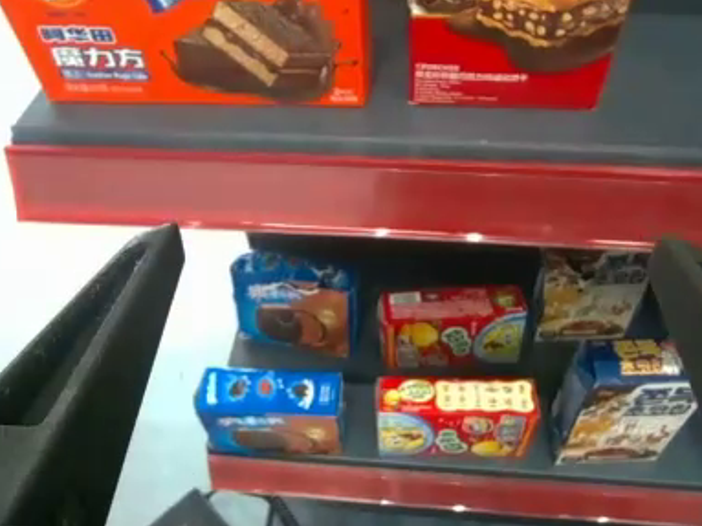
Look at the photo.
**Question:** Depth-wise, which is further back, the surface at (x=39, y=22) or the surface at (x=4, y=506)?
**Answer:** The surface at (x=39, y=22)

**Question:** Less than 6 inches from the camera: is that where the surface at (x=389, y=176) is?
**Answer:** No

**Question:** Please report the distance between the lens and the surface at (x=54, y=424). (in inches)
**Answer:** Around 3.1 inches

**Question:** Please report how much more distance separates the camera from the surface at (x=682, y=440) than from the surface at (x=431, y=4). (in inches)
**Answer:** Around 11.7 inches

**Question:** Compute the depth of the surface at (x=270, y=455) in camera coordinates. (in inches)
**Answer:** Around 22.8 inches

